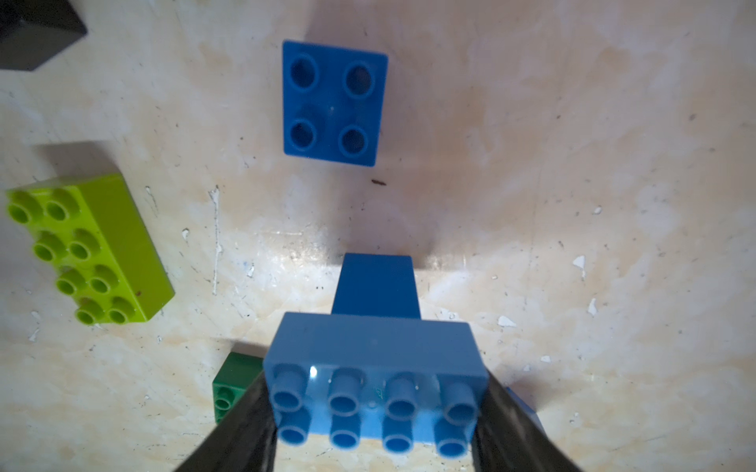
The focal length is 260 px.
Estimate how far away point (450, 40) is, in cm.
9.1
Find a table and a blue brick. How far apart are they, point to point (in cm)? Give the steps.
Table: pixel (573, 164), depth ≈ 10.5 cm
Blue brick: pixel (376, 286), depth ≈ 10.7 cm
Offset across the image ≈ 9.0 cm
Depth offset = 10.7 - 10.5 = 0.2 cm
Distance = √(offset across the image² + depth offset²) = √(9.0² + 0.2²) = 9.0 cm
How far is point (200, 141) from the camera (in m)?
0.110
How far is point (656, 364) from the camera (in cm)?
14.4
